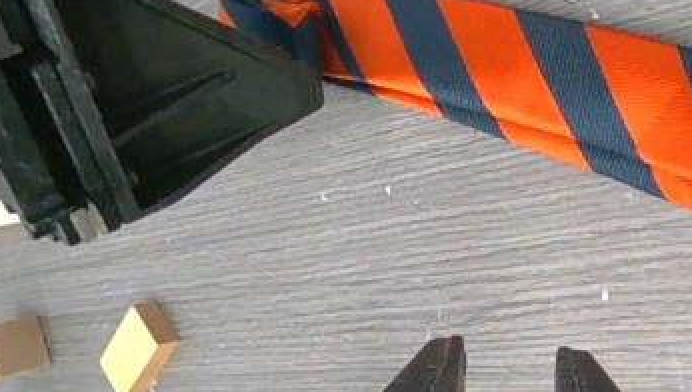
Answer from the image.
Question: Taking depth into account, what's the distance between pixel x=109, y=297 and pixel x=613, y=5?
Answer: ~31.4 centimetres

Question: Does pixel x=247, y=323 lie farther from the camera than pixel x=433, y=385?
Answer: Yes

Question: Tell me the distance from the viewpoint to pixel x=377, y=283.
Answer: Around 33.5 centimetres.

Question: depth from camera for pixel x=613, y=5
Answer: Somewhere near 25.3 centimetres.

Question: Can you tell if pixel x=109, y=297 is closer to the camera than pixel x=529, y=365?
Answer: No

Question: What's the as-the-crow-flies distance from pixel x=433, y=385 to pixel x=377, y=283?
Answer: Straight line: 21.5 centimetres.

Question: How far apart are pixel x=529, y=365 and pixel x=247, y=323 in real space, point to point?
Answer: Straight line: 14.9 centimetres.

